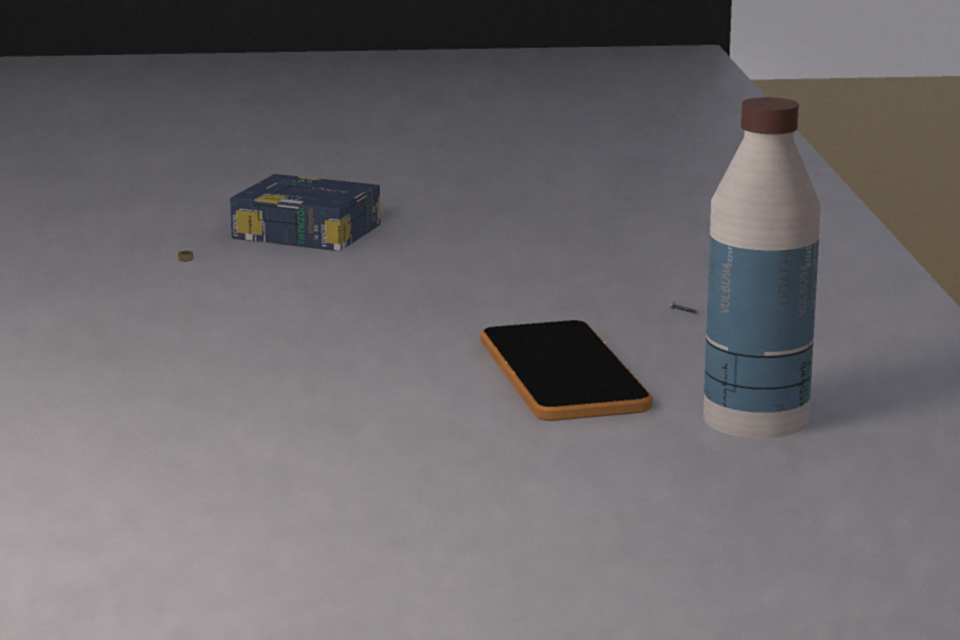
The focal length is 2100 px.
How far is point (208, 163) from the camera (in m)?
1.691
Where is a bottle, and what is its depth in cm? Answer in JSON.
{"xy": [762, 281], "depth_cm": 111.2}
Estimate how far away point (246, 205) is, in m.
1.480
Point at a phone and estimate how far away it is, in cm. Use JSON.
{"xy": [565, 370], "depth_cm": 121.7}
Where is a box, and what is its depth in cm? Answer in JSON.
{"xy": [305, 212], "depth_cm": 146.5}
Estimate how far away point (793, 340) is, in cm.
112.6
